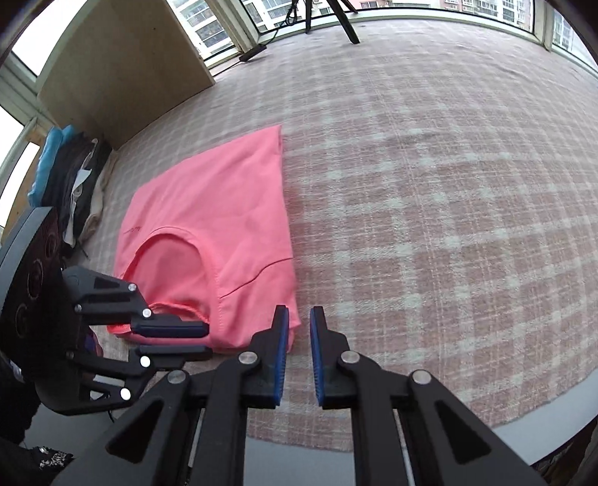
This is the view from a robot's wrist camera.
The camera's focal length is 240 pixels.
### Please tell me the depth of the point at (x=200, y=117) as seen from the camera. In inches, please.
12.9

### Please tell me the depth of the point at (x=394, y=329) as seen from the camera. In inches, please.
5.3

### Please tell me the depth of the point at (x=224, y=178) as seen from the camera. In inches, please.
8.6

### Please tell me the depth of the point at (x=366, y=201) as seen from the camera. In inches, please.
6.8

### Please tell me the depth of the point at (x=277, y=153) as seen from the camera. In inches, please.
8.4

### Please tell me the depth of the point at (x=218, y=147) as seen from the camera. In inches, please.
9.5

